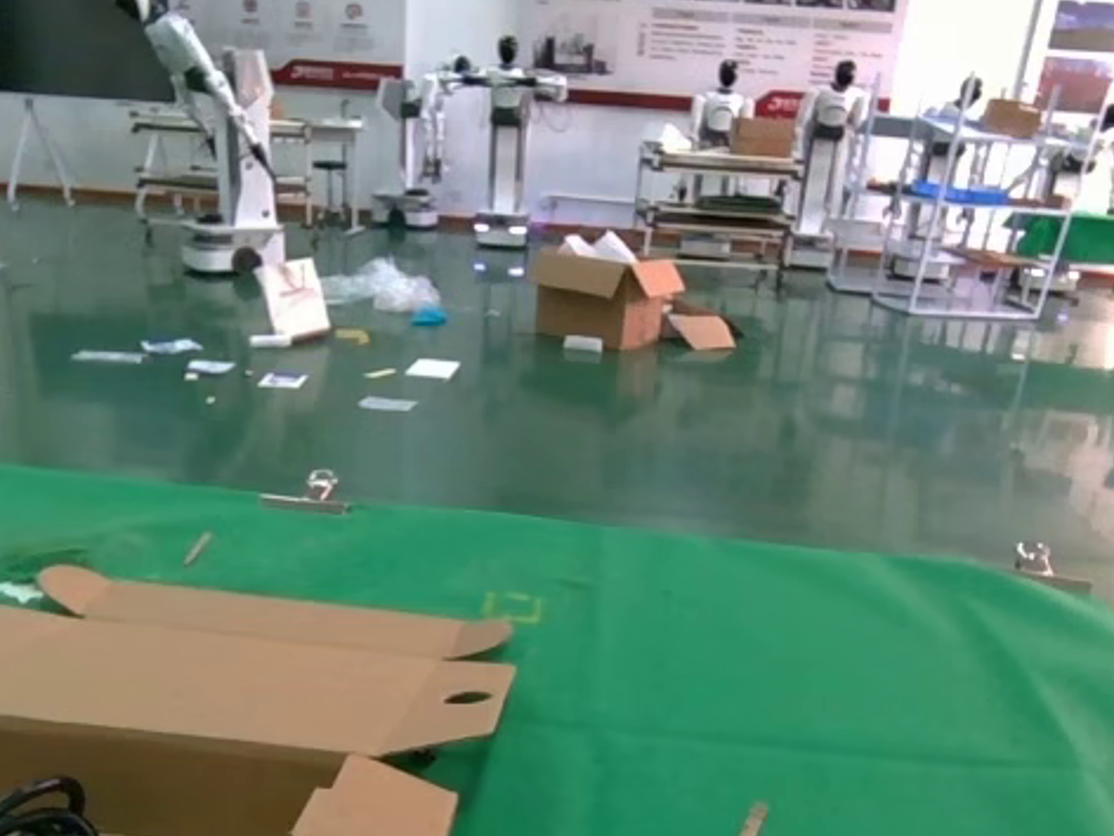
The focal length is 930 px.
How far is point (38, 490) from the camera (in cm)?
74.8
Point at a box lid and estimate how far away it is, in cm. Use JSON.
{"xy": [93, 596], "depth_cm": 59.3}
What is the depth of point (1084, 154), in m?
4.626
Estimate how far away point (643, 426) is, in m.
3.277
